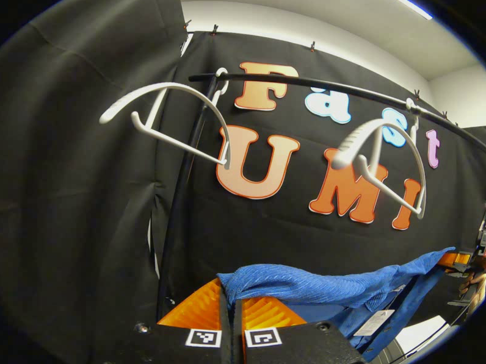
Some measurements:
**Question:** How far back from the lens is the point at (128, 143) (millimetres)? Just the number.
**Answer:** 599

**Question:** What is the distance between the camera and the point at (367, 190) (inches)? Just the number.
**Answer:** 28.3

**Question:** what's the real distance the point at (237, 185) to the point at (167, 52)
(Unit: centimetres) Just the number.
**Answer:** 78.0

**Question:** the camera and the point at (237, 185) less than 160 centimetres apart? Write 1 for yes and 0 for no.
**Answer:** 1

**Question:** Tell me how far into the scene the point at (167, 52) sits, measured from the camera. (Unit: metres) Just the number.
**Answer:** 0.654

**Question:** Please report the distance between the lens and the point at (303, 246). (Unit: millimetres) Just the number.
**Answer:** 790

